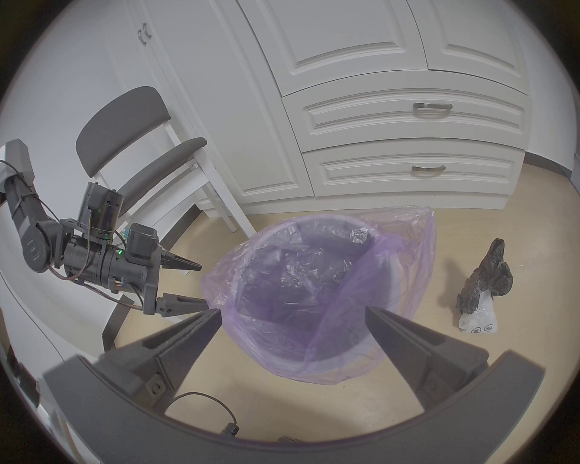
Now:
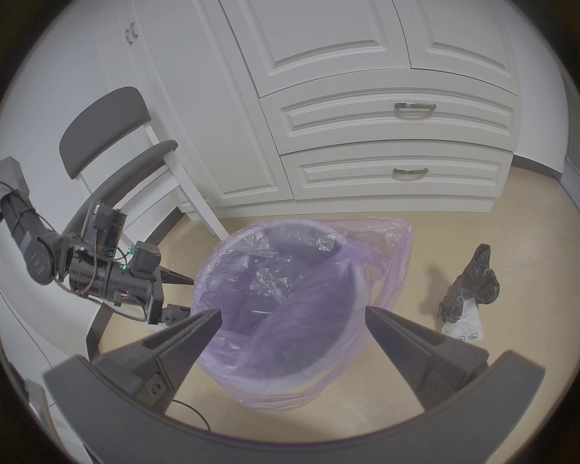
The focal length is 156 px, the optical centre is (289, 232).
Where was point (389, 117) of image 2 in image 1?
[408, 116]
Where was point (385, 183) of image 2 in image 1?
[403, 180]
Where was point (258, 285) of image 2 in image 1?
[288, 277]
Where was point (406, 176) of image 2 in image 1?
[424, 173]
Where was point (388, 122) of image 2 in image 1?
[407, 121]
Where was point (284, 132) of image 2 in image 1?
[306, 131]
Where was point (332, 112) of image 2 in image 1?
[353, 111]
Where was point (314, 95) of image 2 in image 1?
[336, 95]
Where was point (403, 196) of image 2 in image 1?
[420, 192]
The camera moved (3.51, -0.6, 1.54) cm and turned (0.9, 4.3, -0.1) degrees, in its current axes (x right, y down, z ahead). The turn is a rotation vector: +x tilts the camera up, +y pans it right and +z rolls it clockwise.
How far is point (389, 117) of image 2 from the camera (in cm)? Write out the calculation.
In image 1: (408, 116)
Lens distortion: too large to triangulate
Estimated depth ≈ 29.5 cm
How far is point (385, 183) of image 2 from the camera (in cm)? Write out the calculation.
In image 1: (403, 180)
Lens distortion: too large to triangulate
Estimated depth ≈ 43.4 cm
